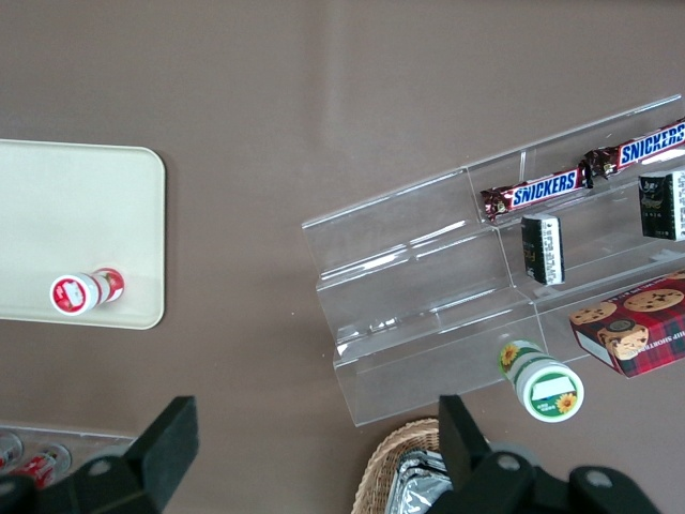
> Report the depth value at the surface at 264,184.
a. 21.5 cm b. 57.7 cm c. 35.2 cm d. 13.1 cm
b
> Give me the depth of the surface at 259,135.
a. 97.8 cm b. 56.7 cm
b
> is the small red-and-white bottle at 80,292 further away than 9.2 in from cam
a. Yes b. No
a
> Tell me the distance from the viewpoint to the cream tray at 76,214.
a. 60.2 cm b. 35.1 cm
a
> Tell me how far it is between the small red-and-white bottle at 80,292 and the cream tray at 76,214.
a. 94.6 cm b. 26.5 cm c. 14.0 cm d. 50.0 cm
c
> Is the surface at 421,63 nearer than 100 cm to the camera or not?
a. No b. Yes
b
